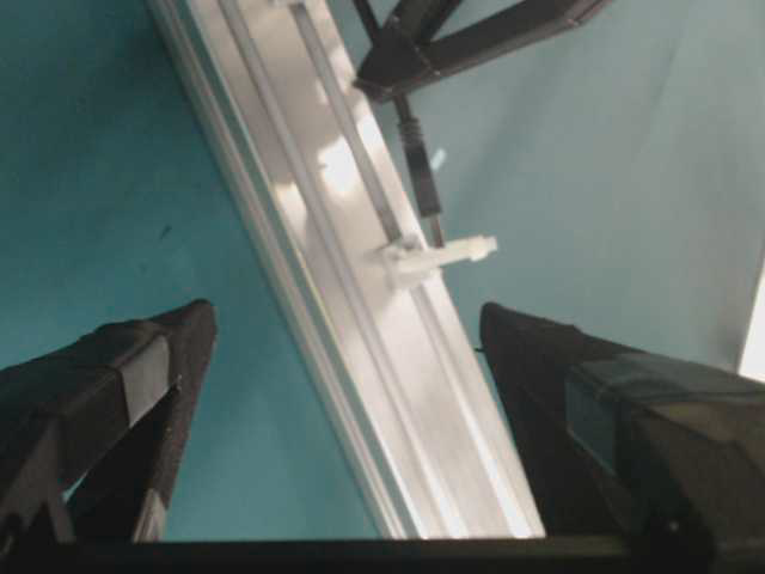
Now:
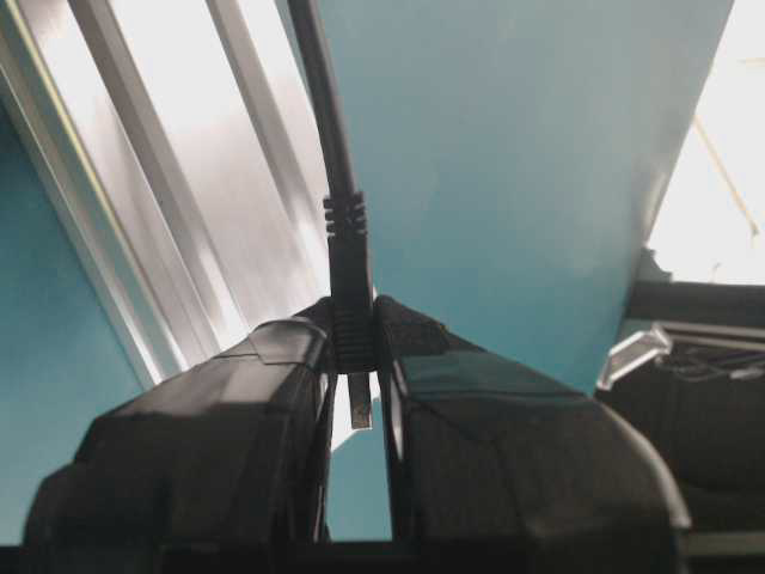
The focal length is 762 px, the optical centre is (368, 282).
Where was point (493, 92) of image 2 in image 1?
[595, 327]
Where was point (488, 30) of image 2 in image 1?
[587, 286]
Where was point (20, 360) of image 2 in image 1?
[324, 514]
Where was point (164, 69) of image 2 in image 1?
[404, 341]
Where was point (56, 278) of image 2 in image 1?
[341, 464]
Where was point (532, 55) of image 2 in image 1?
[621, 298]
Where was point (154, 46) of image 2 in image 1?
[399, 329]
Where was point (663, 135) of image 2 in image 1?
[736, 343]
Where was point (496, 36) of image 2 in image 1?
[593, 289]
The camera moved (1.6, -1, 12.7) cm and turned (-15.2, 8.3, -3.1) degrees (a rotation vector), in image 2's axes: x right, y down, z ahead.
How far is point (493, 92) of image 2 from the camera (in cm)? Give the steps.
Same point in image 1: (595, 327)
Lens distortion: small
Without the rotation = (595, 327) rotated by (15.2, -8.3, 3.1) degrees = (484, 133)
Shift in y = 133 - 92 = 41 px
Pixels from centre = 133 - 282 = -149 px
Depth = (focal length * move down - pixels from centre * move ahead) / shift = (762 * (-1) - (-149) * 12.7) / 41 = (-762 - (-1892.3)) / 41 = 1130.3 / 41 = 27.6 cm
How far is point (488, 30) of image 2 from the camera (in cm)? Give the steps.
Same point in image 1: (587, 286)
Lens distortion: small
Without the rotation = (587, 286) rotated by (15.2, -8.3, 3.1) degrees = (481, 91)
Shift in y = 91 - 30 = 61 px
Pixels from centre = 91 - 282 = -191 px
Depth = (focal length * move down - pixels from centre * move ahead) / shift = (762 * (-1) - (-191) * 12.7) / 61 = (-762 - (-2425.7)) / 61 = 1663.7 / 61 = 27.3 cm
